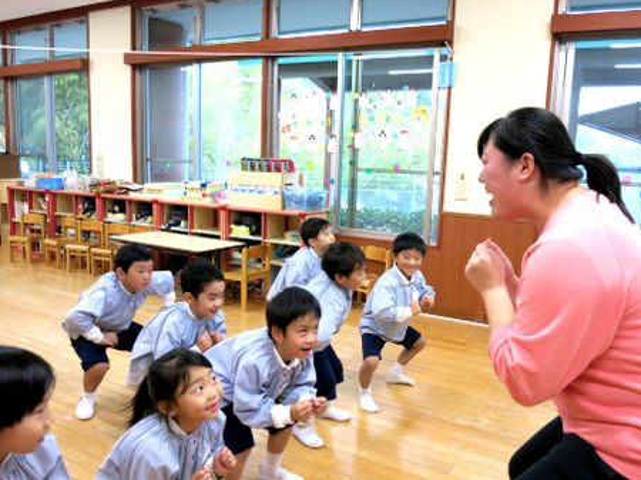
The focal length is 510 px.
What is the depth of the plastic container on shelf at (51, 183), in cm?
642.6
